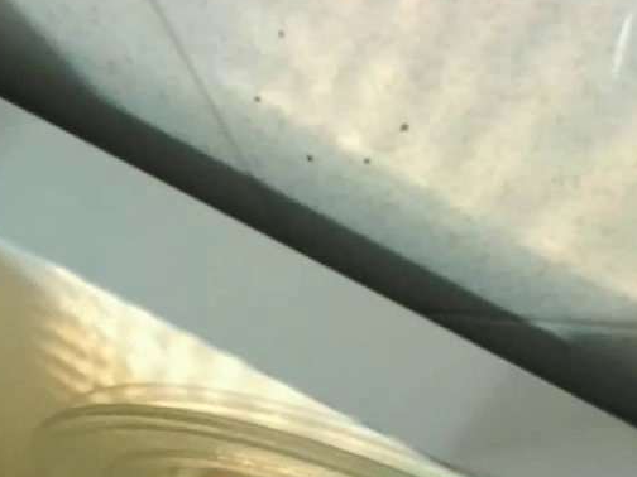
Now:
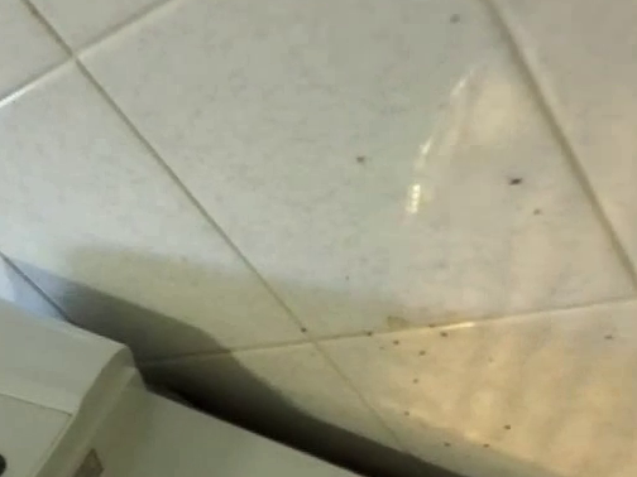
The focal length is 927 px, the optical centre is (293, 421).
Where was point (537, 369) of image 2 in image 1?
[478, 8]
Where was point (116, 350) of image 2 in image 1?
out of view
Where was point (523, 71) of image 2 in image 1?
out of view
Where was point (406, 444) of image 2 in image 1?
[249, 158]
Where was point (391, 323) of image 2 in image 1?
out of view
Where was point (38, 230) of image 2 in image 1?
out of view
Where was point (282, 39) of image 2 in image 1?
out of view
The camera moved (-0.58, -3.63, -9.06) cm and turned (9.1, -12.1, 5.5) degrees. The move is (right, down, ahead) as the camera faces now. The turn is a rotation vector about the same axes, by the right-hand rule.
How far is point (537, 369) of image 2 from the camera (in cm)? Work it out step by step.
Match in image 1: (478, 8)
Lens distortion: small
With the camera's turn undone = (478, 8) rotated by (-9.1, 12.1, -5.5) degrees = (641, 130)
Parallax in y = 130 − 369 = -239 px
Pixels from centre = 130 − 421 = -291 px
Depth = (focal length × move down − pixels from centre × move ahead) ÷ parallax = (927 × (-3.63) − (-291) × (-9.06)) ÷ (-239) = (-3365.01 − 2636.46) ÷ (-239) = -6001.47 ÷ (-239) = 25.1 cm
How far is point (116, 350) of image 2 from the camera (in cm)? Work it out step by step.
Match in image 1: out of view, so can't triangulate
Estimated depth ≈ 29.9 cm
